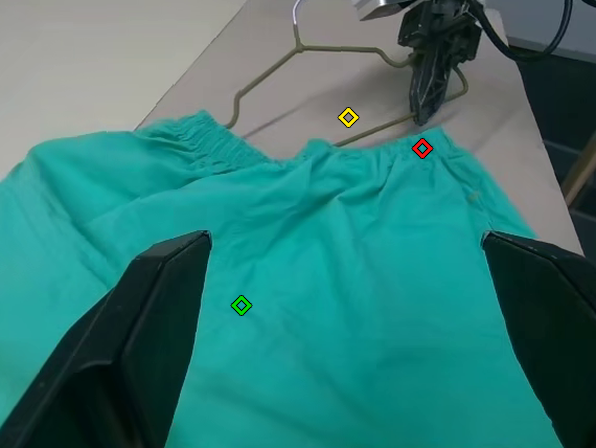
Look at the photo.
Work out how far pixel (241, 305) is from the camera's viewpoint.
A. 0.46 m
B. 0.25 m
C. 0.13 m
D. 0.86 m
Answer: B.
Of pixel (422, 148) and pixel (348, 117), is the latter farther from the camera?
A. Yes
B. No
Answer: A.
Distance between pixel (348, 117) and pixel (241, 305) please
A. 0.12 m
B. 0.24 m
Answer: B.
